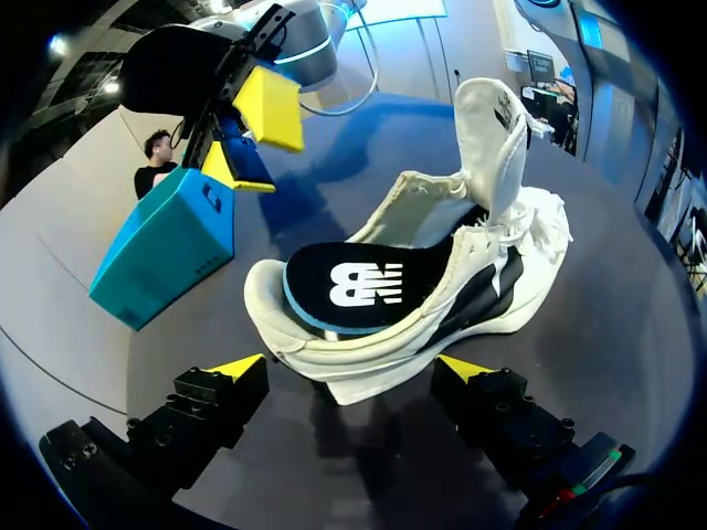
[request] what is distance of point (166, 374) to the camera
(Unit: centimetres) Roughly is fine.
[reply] 23
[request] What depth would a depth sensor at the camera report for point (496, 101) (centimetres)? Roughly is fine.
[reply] 8
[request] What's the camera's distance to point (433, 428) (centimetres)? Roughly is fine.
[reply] 14
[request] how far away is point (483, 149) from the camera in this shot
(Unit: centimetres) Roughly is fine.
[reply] 11
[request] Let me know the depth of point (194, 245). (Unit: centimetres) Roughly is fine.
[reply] 29
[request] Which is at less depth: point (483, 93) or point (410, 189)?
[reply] point (483, 93)
